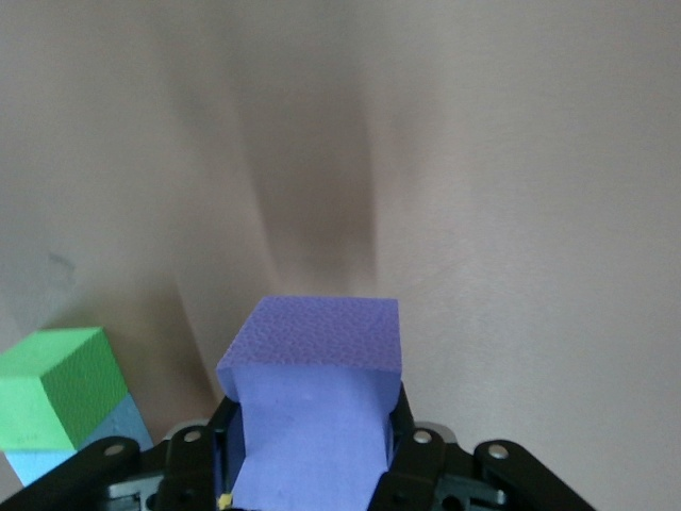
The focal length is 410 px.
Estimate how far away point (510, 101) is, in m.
0.211
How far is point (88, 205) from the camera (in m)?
0.270
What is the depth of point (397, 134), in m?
0.226
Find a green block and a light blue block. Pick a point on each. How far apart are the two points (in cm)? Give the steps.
Green block: pixel (62, 382), depth ≈ 27.0 cm
Light blue block: pixel (123, 421), depth ≈ 31.8 cm
Offset across the image ≈ 4.7 cm
Depth offset = 31.8 - 27.0 = 4.8 cm
Total distance = √(offset across the image² + depth offset²) = √(4.7² + 4.8²) = 6.7 cm
